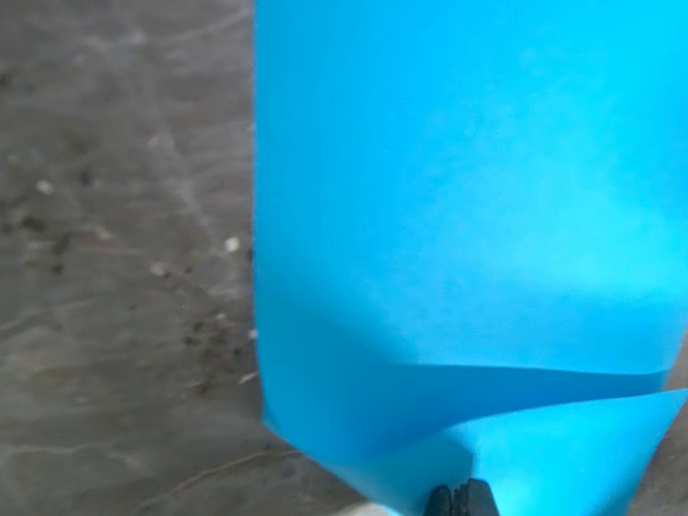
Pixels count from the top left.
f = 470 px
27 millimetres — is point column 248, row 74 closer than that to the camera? No
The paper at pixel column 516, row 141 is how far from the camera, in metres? 0.077 metres
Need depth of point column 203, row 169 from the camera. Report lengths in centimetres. 7.2 centimetres
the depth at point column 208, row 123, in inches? 2.8 inches
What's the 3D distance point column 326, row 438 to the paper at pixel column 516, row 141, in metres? 0.062 metres
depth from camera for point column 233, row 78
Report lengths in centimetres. 6.9 centimetres
